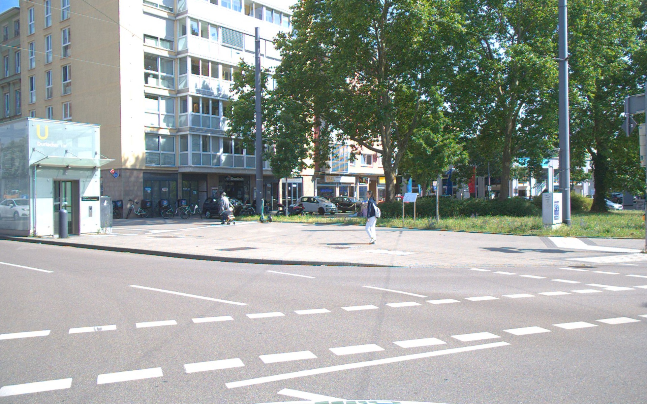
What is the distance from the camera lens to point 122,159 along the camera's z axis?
36.9m

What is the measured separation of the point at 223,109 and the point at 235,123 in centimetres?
805

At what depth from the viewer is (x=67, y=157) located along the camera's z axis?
2120cm

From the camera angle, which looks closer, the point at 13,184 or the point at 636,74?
the point at 13,184

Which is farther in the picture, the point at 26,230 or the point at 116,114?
the point at 116,114

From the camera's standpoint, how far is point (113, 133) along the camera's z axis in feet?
123

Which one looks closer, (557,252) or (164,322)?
(164,322)

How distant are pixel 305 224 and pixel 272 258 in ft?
38.7

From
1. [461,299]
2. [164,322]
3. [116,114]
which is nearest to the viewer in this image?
[164,322]

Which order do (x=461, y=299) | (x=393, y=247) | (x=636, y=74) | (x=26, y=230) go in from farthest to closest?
(x=636, y=74) → (x=26, y=230) → (x=393, y=247) → (x=461, y=299)

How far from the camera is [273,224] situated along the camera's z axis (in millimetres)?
25256

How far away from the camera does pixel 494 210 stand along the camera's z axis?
35734mm

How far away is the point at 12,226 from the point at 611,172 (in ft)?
129

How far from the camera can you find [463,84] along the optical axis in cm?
3499

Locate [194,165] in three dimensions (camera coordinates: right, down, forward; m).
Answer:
(-9.83, -2.34, 39.99)

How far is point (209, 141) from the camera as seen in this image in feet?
135

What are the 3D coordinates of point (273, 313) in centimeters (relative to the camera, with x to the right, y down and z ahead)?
(-71, 141, 697)

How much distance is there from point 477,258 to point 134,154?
97.4 ft

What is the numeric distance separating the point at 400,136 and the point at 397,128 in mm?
3221

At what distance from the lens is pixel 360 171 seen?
58.7 meters

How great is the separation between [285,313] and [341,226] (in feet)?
54.2

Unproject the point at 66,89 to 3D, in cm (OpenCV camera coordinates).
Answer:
(-2051, -812, 4250)

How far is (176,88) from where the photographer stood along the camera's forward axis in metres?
40.4
